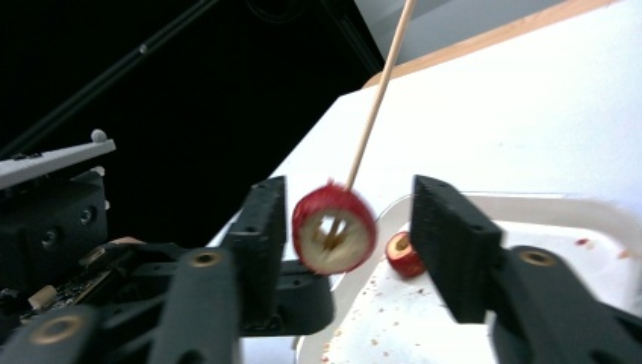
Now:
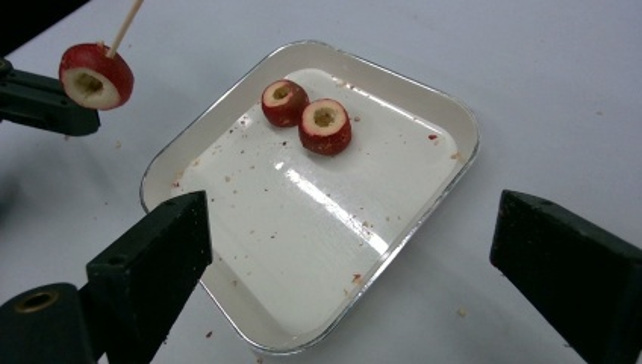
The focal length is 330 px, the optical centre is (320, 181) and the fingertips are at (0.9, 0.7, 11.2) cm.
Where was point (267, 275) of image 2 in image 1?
out of view
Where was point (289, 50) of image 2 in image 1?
[398, 206]
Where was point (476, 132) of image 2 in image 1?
[636, 221]
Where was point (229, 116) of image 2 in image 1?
[359, 279]
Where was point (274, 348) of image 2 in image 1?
out of view
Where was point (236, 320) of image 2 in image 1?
out of view
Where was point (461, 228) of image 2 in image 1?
out of view
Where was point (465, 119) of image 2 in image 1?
[611, 212]
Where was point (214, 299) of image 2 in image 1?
out of view
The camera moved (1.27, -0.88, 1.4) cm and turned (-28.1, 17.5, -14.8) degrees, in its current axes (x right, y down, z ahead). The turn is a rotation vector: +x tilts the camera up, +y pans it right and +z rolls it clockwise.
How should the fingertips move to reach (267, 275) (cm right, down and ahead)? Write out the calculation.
Same point in image 1: out of view, so can't triangulate
Depth by eye ≈ 16.3 cm
Right of the camera = (x - centre x) · depth / focal length = (267 - 320) · 16.3 / 330 = -2.6 cm
Down from the camera = (y - centre y) · depth / focal length = (275 - 181) · 16.3 / 330 = 4.6 cm
Offset = (right, down, depth) - fingertips = (-2.6, 4.6, 16.3) - (0.9, 0.7, 11.2) = (-3.5, 3.9, 5.1) cm
If I closed now, would that point be between the fingertips? no
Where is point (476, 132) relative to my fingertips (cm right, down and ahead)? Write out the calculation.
Same point in image 1: (636, 221)
Lens distortion: small
Corrected for the turn = (636, 221) rotated by (28.1, -17.5, 14.8) degrees = (488, 118)
Parallax in y = 118 - 132 = -14 px
Pixels from centre = 118 - 181 = -63 px
Depth = (focal length · move down - pixels from centre · move ahead) / parallax = (330 · (-0.88) - (-63) · 1.4) / (-14) = (-290.4 - (-88.2)) / (-14) = -202.2 / (-14) = 14.4 cm
Right of the camera = (x - centre x) · depth / focal length = (476 - 320) · 14.4 / 330 = 6.8 cm
Down from the camera = (y - centre y) · depth / focal length = (132 - 181) · 14.4 / 330 = -2.1 cm
Offset = (right, down, depth) - fingertips = (6.8, -2.1, 14.4) - (0.9, 0.7, 11.2) = (5.9, -2.8, 3.2) cm
If I closed now, would that point be between the fingertips? no
